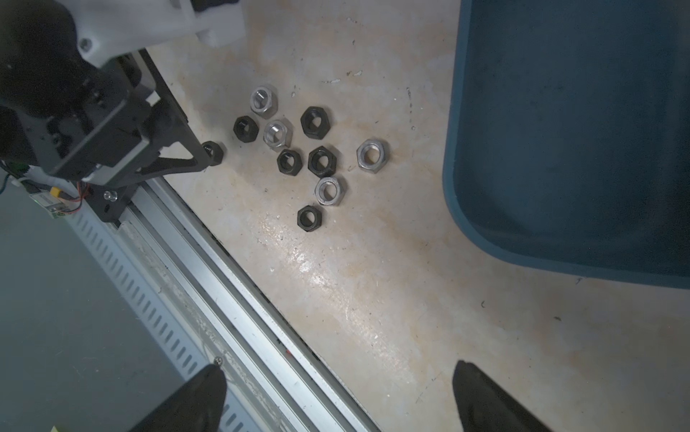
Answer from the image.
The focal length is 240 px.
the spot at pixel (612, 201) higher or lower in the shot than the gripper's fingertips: Higher
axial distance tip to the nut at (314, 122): 18.5 centimeters
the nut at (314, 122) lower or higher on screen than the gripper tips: Higher
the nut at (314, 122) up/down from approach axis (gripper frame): Up by 7.1 centimeters
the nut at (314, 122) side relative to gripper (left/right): Left
